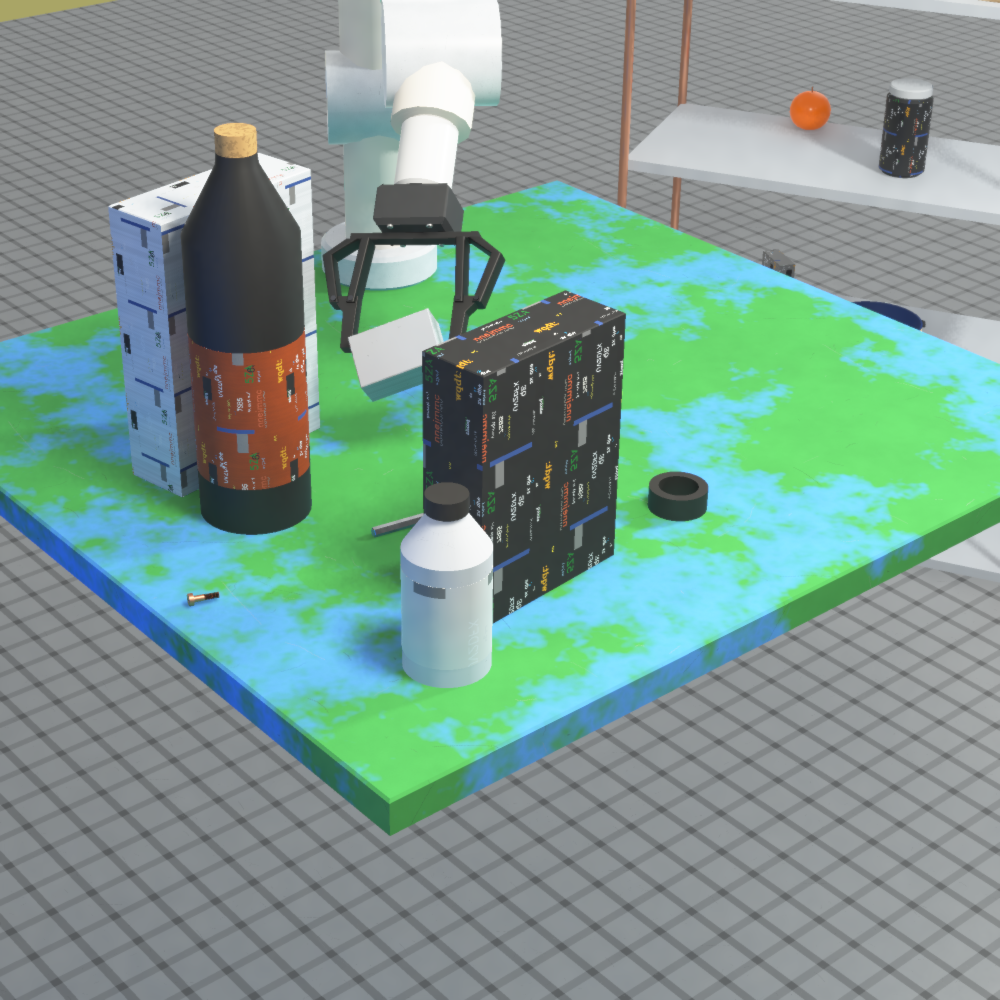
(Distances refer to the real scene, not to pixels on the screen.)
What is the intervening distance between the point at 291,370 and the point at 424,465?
0.502 ft

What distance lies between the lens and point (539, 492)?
4.503 ft

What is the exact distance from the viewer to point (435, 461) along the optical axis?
4.418ft

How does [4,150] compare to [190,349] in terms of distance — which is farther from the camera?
[4,150]

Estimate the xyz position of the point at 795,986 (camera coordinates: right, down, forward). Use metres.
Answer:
(0.367, 0.604, 2.391)

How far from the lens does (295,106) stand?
17.533ft

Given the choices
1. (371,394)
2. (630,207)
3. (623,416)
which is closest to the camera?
(371,394)

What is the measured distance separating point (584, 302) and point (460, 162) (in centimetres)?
365.8

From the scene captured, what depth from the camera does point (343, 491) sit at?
61.20 inches

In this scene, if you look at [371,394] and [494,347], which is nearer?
[494,347]

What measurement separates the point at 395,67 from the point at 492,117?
3.755 meters

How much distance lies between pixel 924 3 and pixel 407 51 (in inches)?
57.82

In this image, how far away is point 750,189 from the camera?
4825 mm

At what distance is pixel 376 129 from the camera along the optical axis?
1.839 metres

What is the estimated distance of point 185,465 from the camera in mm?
1532

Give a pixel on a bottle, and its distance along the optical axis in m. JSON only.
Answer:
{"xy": [247, 345], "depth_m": 1.414}

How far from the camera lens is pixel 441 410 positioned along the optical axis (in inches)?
52.06

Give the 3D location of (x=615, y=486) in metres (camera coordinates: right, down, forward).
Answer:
(0.086, -0.010, 1.441)

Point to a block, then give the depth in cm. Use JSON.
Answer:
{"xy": [394, 354], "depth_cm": 153.7}
